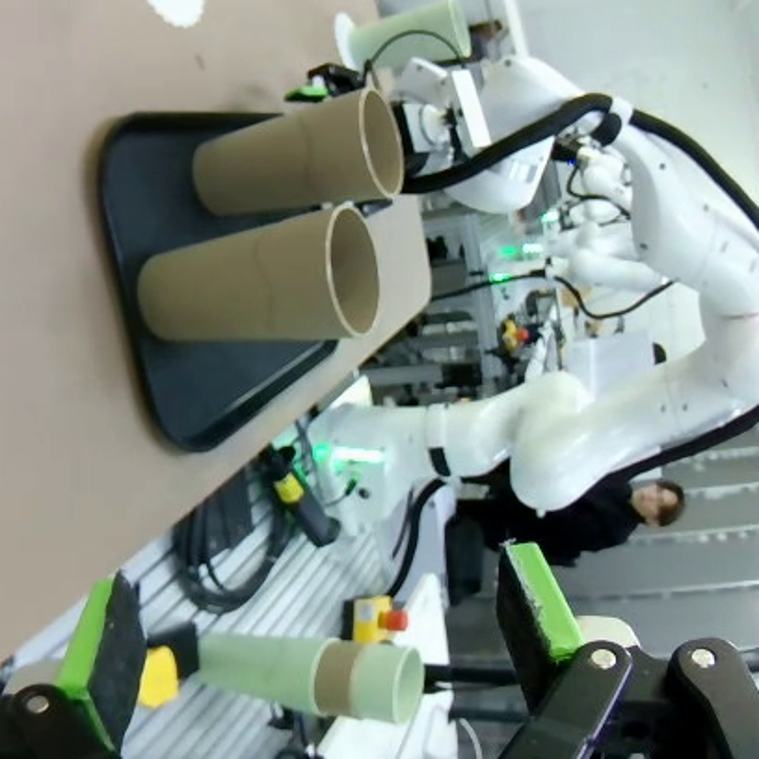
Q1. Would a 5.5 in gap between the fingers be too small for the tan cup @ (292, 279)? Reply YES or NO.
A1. NO.

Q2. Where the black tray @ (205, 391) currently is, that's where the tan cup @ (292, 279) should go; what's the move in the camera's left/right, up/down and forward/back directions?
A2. 2.7 in left / 3.2 in down / 5.5 in forward.

